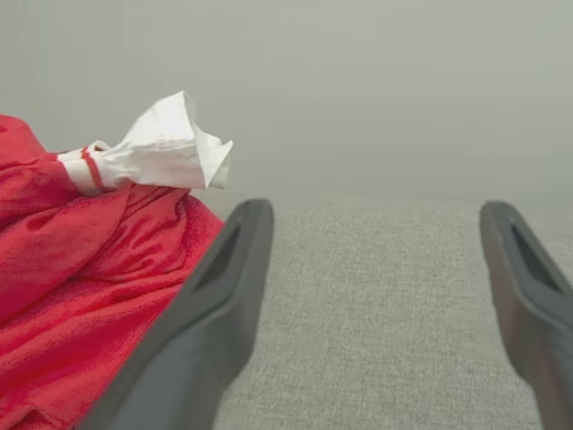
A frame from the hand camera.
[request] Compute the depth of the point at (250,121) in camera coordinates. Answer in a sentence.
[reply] The point at (250,121) lies at roughly 76.2 cm from the camera.
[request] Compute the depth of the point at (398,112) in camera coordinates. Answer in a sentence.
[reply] The point at (398,112) lies at roughly 68.7 cm from the camera.
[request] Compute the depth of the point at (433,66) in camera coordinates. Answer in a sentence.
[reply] The point at (433,66) lies at roughly 64.2 cm from the camera.
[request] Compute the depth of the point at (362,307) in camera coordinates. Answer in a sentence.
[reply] The point at (362,307) lies at roughly 31.5 cm from the camera.
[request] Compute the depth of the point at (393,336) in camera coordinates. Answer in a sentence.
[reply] The point at (393,336) lies at roughly 29.0 cm from the camera.
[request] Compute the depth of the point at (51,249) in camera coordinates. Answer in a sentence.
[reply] The point at (51,249) lies at roughly 26.9 cm from the camera.
